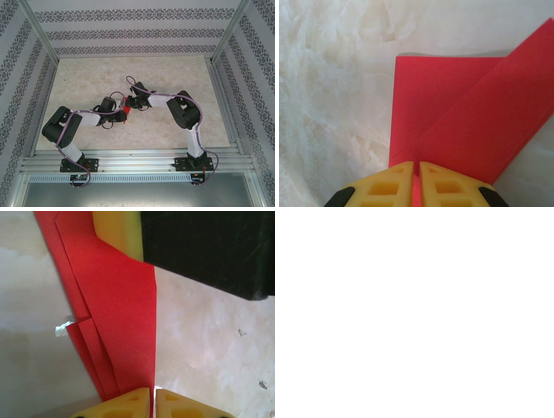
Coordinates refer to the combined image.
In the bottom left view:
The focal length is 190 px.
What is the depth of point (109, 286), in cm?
8.3
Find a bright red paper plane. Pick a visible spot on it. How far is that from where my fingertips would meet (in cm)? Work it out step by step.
Where the fingertips would meet: at (152, 397), depth ≈ 9.4 cm
Bright red paper plane: at (120, 302), depth ≈ 8.7 cm
Forward = object depth - fingertip depth = 8.7 - 9.4 = -0.7 cm
Right of the fingertips ≈ -1.4 cm
Down from the fingertips ≈ -4.6 cm
Distance = sqrt(forward^2 + right^2 + down^2) = sqrt((-0.7)^2 + (-1.4)^2 + (-4.6)^2) = 4.9 cm
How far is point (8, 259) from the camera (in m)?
0.06
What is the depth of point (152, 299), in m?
0.10
